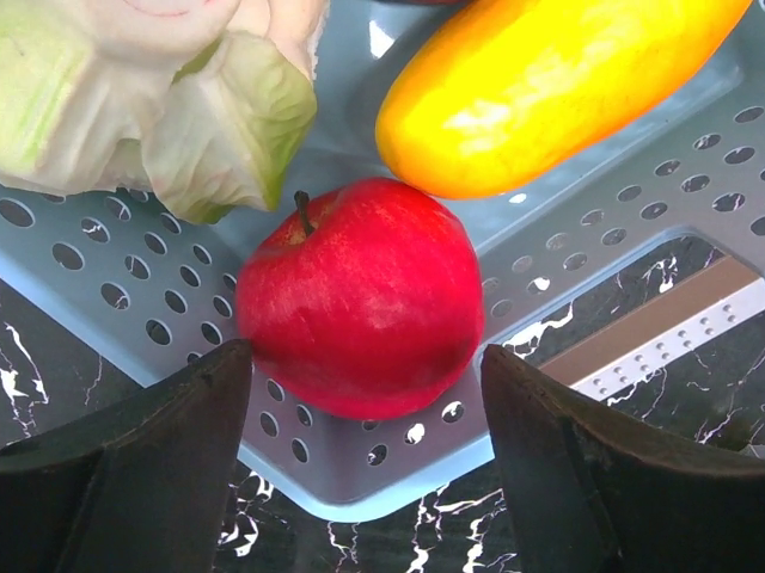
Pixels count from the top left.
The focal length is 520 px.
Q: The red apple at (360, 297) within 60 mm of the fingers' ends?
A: Yes
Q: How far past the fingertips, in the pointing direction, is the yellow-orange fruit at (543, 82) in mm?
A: Approx. 40 mm
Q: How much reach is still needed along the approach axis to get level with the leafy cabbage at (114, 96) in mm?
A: Approx. 8 mm
